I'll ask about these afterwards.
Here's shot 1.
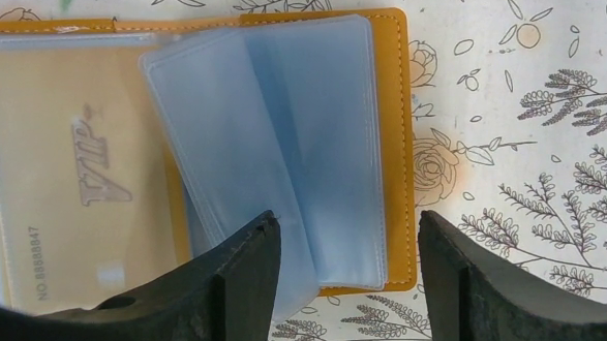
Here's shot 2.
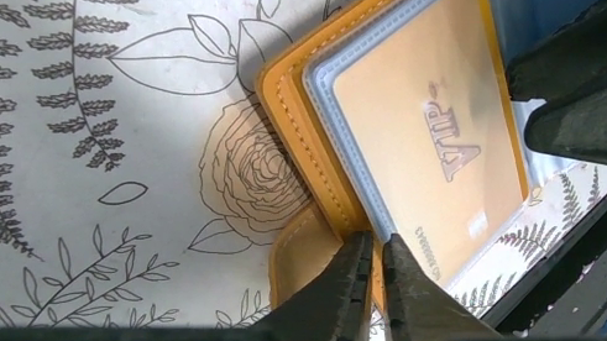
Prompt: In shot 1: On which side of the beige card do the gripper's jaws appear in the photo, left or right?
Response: right

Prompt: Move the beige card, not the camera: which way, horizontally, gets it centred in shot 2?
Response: left

